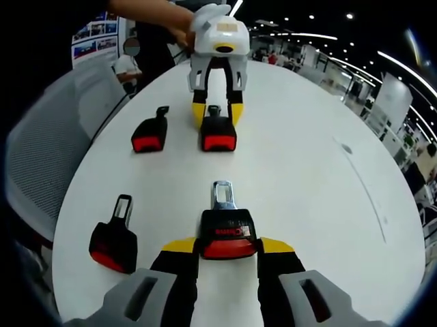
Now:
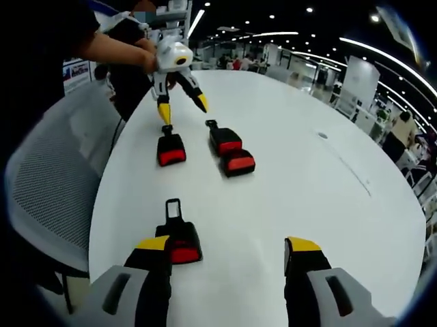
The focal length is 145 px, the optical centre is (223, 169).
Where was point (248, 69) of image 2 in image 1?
[283, 65]
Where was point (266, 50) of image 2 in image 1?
[304, 50]
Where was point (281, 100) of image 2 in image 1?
[308, 100]
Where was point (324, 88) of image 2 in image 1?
[356, 101]
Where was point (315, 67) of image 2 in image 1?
[351, 78]
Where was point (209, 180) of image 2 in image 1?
[177, 180]
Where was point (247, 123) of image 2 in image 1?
[257, 117]
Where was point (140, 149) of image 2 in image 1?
[127, 130]
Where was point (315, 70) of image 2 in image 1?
[350, 80]
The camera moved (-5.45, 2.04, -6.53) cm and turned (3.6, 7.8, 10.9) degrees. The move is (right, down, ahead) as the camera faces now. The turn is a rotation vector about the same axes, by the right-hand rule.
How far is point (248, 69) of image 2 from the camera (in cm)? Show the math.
In image 1: (283, 65)
Lens distortion: too large to triangulate
Depth by eye ≈ 443.5 cm
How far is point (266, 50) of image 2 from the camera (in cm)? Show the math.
In image 1: (304, 50)
Lens distortion: too large to triangulate
Depth by eye ≈ 408.3 cm
